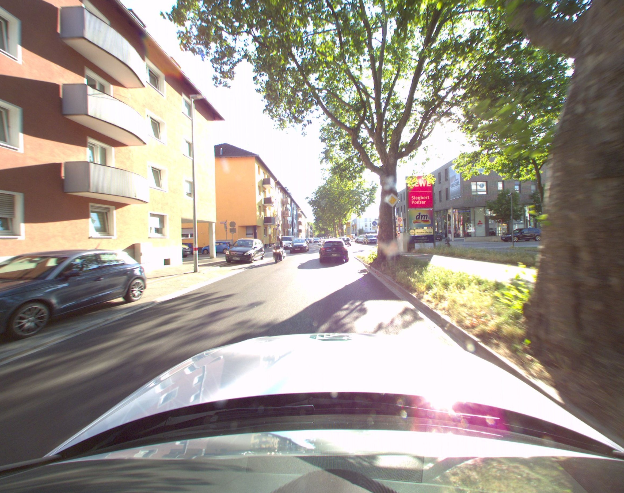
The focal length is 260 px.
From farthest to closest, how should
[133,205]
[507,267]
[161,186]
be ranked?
[161,186] > [133,205] > [507,267]

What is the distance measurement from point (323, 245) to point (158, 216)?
9477mm

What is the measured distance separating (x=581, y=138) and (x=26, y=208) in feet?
43.2

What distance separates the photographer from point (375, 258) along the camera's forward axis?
13.1m

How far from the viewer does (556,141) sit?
2528mm

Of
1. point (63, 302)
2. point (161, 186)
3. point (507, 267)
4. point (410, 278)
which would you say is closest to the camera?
point (507, 267)

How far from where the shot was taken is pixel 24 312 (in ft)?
15.8

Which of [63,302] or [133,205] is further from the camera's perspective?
[133,205]

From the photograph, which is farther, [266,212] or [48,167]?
[266,212]

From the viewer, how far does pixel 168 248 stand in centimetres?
1572

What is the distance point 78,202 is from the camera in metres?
10.3

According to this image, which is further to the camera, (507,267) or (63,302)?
(63,302)

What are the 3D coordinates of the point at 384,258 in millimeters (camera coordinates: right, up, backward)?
(3407, -530, -11946)

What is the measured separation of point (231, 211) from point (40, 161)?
26055 mm

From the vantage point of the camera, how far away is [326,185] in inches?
1997

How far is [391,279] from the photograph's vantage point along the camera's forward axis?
8.50 m

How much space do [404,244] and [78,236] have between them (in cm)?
1855

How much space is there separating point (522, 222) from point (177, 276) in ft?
158

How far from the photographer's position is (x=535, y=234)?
3005 cm

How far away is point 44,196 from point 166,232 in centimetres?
658

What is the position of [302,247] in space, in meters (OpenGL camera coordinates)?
(-0.87, -0.05, -27.00)

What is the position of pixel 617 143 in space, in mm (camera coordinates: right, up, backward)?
(2854, 943, -2202)

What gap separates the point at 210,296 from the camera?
7.47 meters
